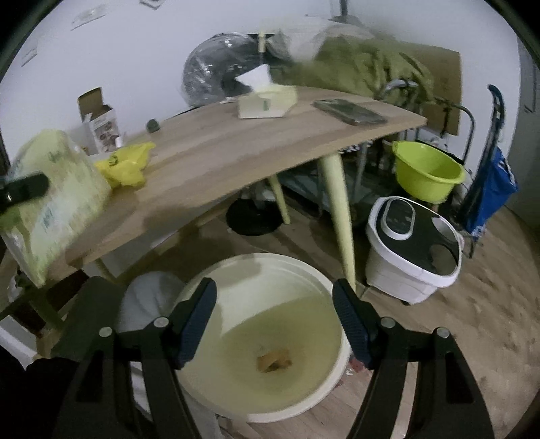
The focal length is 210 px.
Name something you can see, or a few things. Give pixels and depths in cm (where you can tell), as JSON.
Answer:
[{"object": "brown scrap", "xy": [273, 361], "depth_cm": 29.7}, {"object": "blue trolley", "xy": [489, 189]}, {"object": "green basin", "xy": [425, 172]}]

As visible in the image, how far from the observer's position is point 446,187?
0.669 m

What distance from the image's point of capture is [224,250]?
110.8 cm

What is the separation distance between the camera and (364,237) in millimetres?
1033

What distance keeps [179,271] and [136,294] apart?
2.600ft

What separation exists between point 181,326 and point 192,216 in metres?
1.311

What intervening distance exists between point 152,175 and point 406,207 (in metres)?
0.799

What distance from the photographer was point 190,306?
0.088 meters

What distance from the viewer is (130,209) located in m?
0.203

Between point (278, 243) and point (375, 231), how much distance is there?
577 mm

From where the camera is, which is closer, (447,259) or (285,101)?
(285,101)

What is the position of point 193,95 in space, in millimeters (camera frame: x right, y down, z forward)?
(-375, -609, 779)

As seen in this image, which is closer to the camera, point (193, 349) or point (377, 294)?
point (193, 349)

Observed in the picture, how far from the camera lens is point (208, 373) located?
0.231 metres

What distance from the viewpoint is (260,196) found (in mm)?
1193

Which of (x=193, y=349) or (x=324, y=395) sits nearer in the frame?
(x=193, y=349)

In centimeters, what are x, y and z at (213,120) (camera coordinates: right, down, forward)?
(-13.8, -24.1, 41.9)

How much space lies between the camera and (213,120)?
1.371ft
